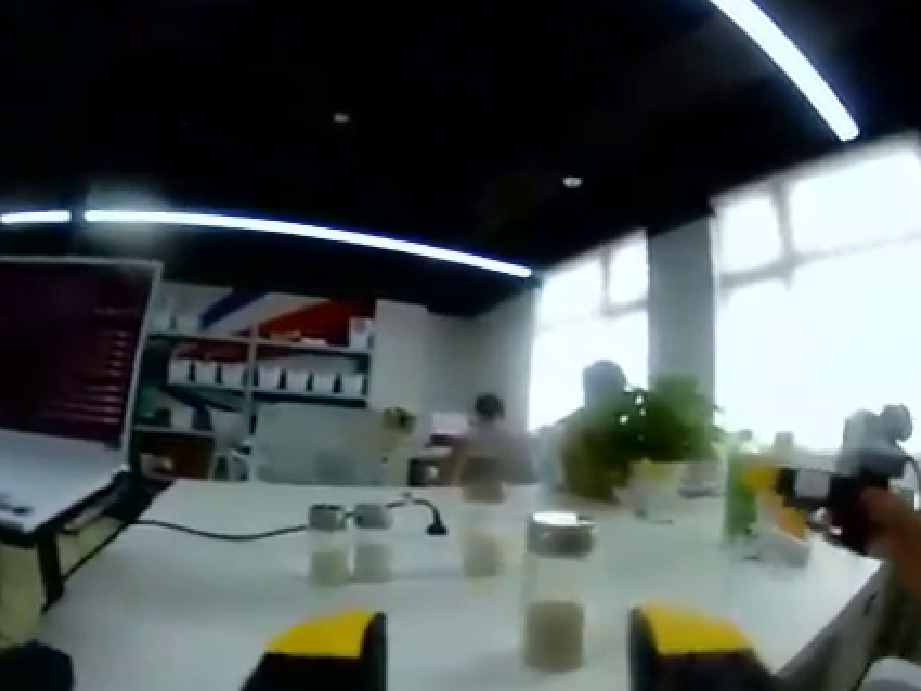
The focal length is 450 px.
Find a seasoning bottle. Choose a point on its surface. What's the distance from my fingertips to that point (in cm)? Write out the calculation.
Where the fingertips would meet: pixel (500, 588), depth ≈ 12.4 cm
Seasoning bottle: pixel (558, 538), depth ≈ 33.0 cm
Forward = object depth − fingertip depth = 33.0 − 12.4 = 20.6 cm
Right of the fingertips ≈ 3.9 cm
Down from the fingertips ≈ 4.3 cm
Distance = √(forward² + right² + down²) = √(20.6² + 3.9² + 4.3²) = 21.4 cm
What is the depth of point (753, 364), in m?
2.586
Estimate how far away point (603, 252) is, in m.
3.935
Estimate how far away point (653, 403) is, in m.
1.161
